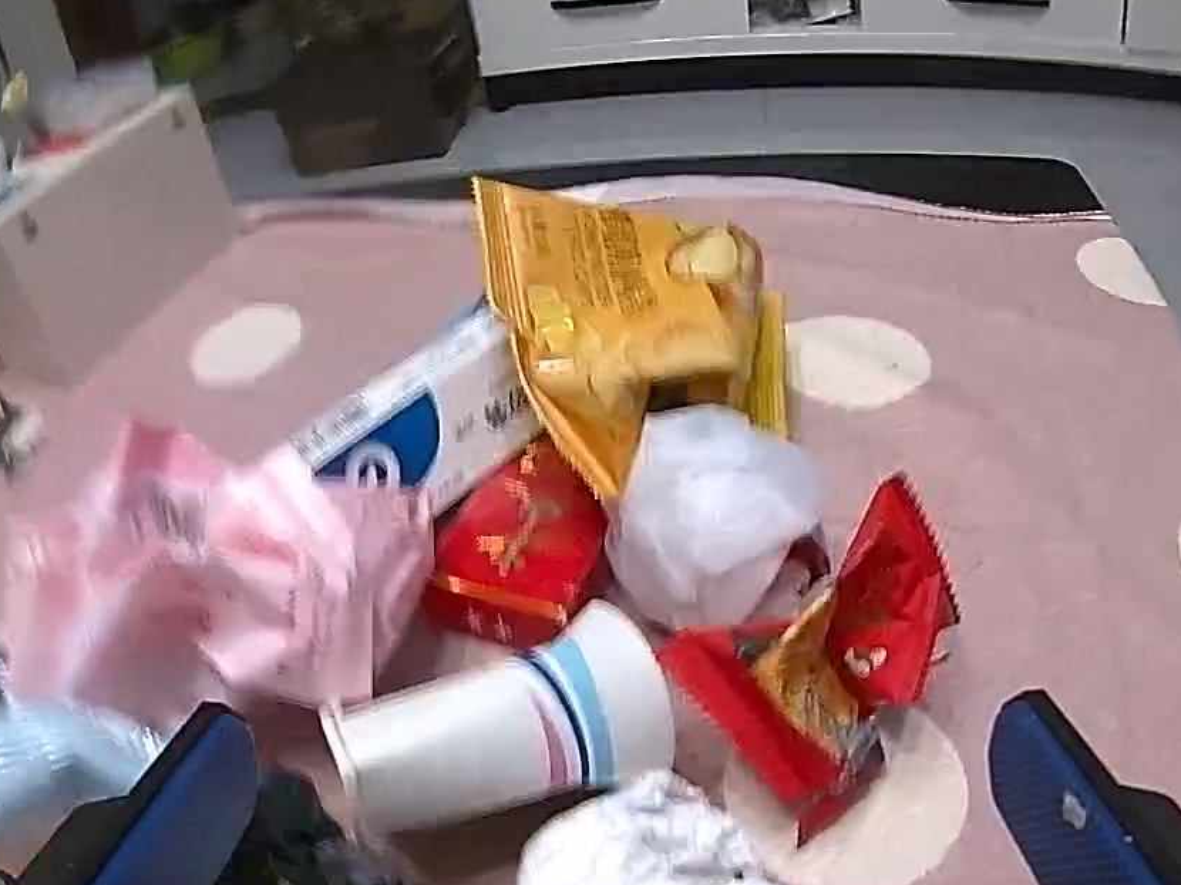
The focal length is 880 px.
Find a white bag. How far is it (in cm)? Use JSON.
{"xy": [716, 498], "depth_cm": 24.4}
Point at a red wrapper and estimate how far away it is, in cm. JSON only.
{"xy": [796, 697], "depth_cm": 21.9}
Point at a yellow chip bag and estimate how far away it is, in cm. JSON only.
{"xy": [606, 299], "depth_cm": 31.1}
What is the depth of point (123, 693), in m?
0.209
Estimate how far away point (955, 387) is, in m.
0.363
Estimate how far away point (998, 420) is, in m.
0.345
